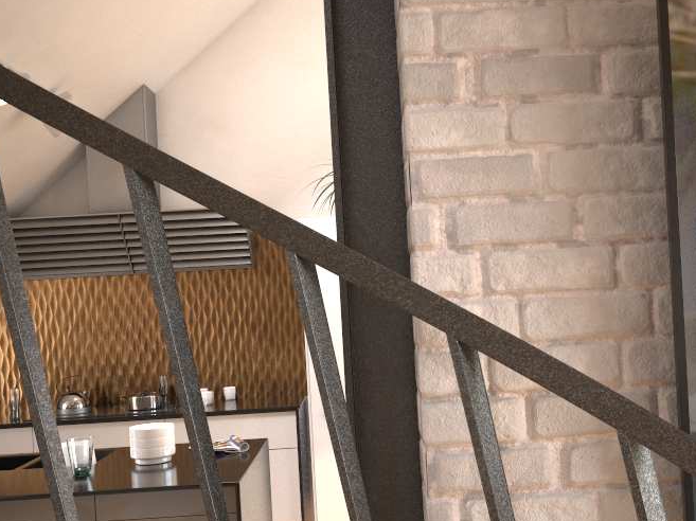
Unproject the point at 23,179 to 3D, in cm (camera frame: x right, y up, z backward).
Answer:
(-192, 48, -567)

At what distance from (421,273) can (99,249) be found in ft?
16.1

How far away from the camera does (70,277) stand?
6.13 m

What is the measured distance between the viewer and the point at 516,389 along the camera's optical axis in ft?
4.44

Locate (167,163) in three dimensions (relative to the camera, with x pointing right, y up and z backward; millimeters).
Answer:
(-248, 134, -1311)

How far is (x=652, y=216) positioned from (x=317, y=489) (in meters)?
4.19

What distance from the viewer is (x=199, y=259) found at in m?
6.04

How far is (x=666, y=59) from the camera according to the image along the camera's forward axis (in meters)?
1.27

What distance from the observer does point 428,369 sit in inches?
53.5

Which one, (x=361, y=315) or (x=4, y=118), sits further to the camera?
(x=4, y=118)

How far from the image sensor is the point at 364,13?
154 centimetres

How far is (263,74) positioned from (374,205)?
479 centimetres

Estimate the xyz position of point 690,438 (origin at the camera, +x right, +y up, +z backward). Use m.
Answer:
(0.42, -0.22, -1.12)

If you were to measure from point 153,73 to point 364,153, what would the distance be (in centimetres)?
457

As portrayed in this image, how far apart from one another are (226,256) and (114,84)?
49.1 inches

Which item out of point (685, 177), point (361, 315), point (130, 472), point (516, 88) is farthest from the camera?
point (130, 472)

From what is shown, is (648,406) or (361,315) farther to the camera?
(361,315)

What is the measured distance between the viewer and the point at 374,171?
153 cm

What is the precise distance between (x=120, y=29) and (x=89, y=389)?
7.82 ft

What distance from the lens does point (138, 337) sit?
6104 mm

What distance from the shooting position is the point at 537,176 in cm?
136

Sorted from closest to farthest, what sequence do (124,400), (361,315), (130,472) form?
(361,315) → (130,472) → (124,400)

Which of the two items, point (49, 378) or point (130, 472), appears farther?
point (49, 378)
